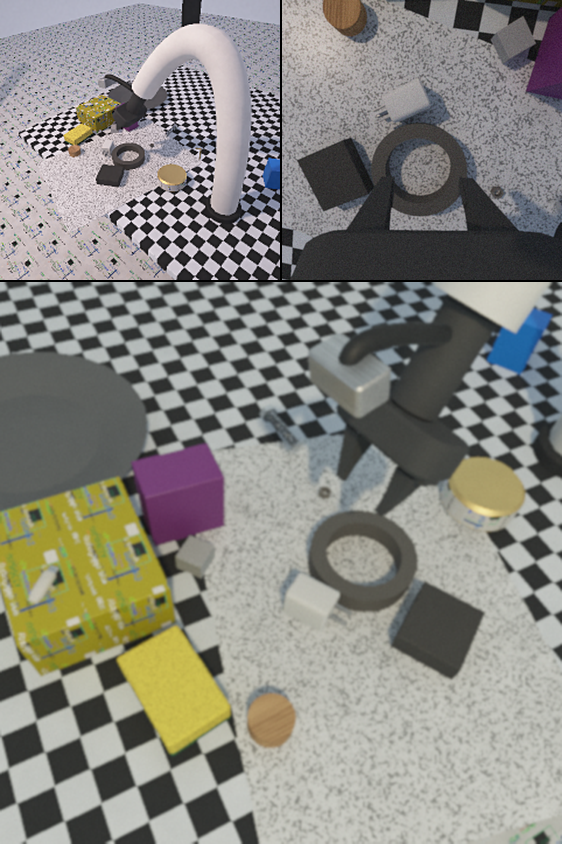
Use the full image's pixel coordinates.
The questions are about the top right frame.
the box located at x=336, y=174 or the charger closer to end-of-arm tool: the charger
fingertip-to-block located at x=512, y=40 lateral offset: right by 8.9 cm
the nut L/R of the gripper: right
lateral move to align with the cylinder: left by 7.8 cm
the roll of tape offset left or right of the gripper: right by 1.8 cm
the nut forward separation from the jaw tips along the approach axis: 6.6 cm
